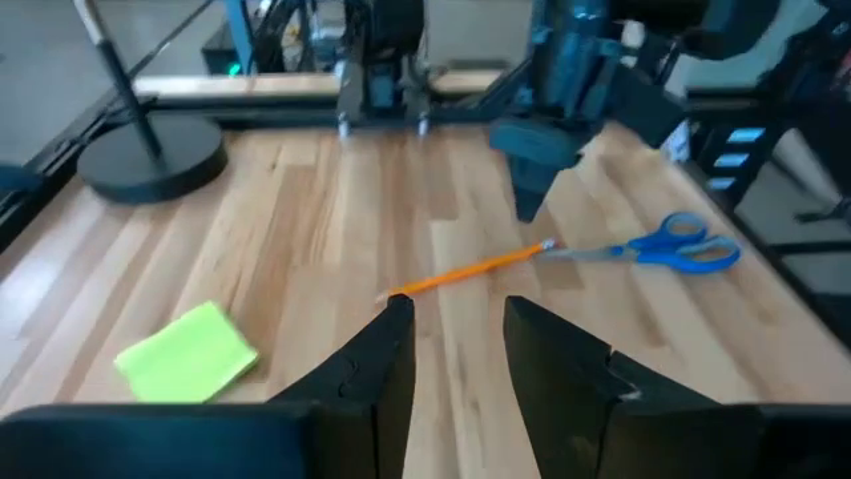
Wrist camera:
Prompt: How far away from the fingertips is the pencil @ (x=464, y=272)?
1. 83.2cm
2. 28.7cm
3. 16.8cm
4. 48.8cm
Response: 2

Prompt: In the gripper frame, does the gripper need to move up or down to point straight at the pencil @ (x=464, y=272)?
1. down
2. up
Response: 1

